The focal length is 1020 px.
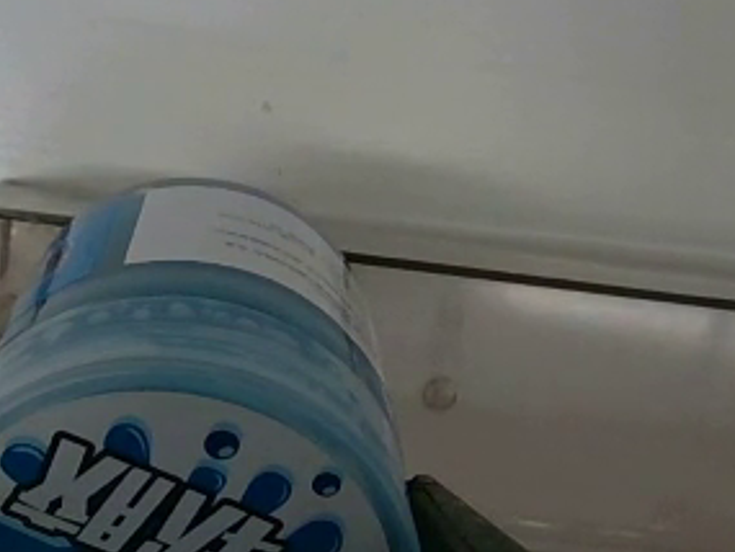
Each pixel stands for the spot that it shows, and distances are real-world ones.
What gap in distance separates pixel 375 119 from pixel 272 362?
5.24 inches

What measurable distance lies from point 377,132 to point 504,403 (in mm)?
74

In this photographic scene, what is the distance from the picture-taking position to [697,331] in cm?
26.2

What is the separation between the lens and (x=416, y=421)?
0.254 metres

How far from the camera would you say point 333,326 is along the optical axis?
0.138 metres

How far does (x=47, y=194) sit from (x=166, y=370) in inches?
5.37

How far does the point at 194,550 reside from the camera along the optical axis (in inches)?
4.55

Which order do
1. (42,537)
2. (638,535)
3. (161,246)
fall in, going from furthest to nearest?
(638,535)
(161,246)
(42,537)

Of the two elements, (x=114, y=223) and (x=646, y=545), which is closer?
(x=114, y=223)

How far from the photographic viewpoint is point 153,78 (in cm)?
23.0

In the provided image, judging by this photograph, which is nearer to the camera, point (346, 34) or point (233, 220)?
point (233, 220)

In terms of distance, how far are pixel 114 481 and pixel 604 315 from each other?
170mm

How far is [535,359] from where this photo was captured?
0.256 meters

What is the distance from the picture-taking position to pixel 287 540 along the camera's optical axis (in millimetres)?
117

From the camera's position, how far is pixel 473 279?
250 mm

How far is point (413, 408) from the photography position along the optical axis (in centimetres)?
25.3

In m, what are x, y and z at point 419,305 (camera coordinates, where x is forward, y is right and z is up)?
(0.249, 0.012, -0.007)

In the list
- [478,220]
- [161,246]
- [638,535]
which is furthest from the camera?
[638,535]

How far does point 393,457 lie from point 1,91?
0.146 meters

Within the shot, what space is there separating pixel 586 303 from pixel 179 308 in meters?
0.155

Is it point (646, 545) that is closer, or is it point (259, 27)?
point (259, 27)

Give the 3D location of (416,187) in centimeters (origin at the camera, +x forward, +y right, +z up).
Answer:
(24.4, 1.1, 2.0)

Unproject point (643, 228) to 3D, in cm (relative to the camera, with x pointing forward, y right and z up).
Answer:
(25.5, 6.4, 1.1)
